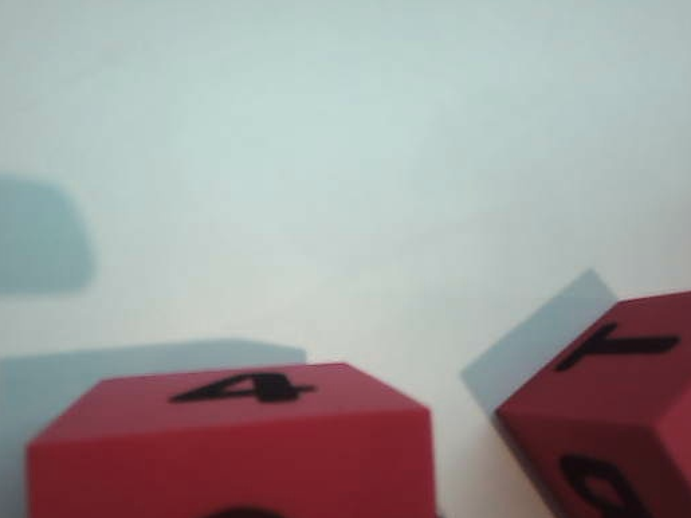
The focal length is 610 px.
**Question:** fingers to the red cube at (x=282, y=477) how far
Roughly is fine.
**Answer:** 2cm.

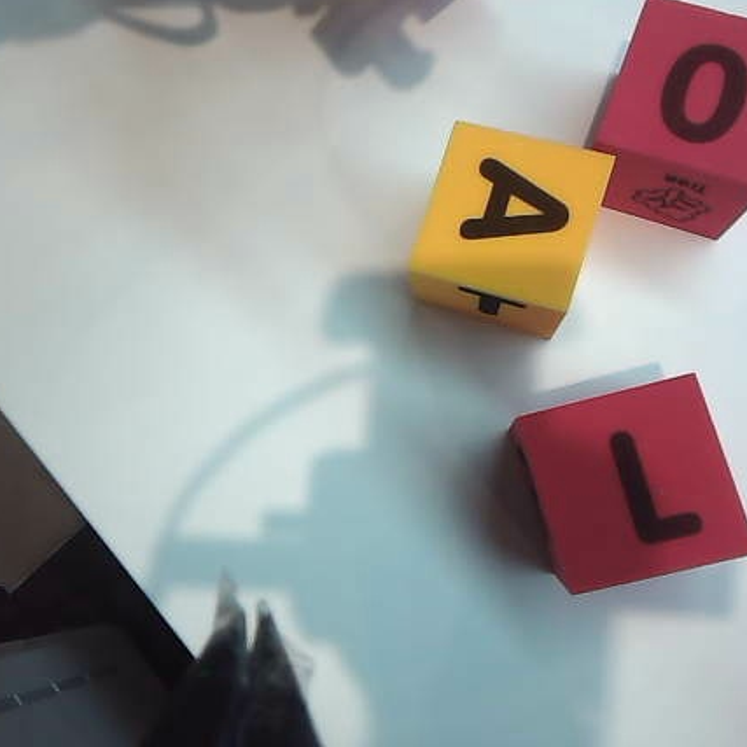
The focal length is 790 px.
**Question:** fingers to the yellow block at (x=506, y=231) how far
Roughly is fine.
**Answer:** 17cm.

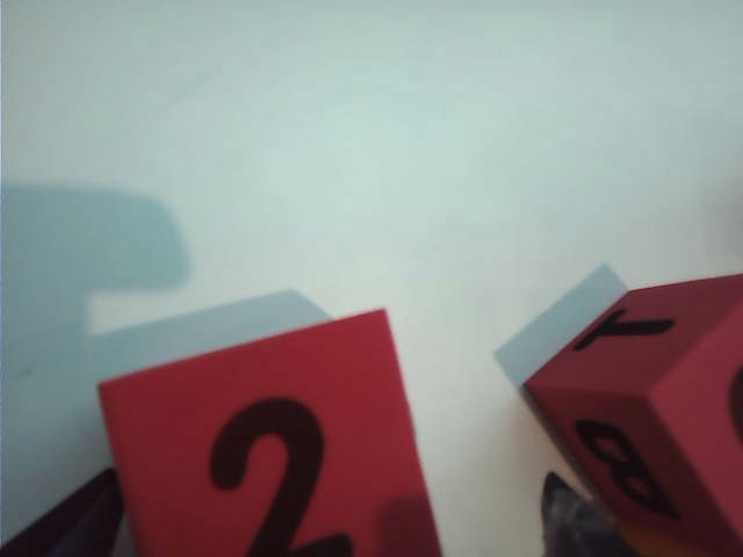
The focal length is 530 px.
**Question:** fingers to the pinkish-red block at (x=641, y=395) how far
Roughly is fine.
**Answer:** 7cm.

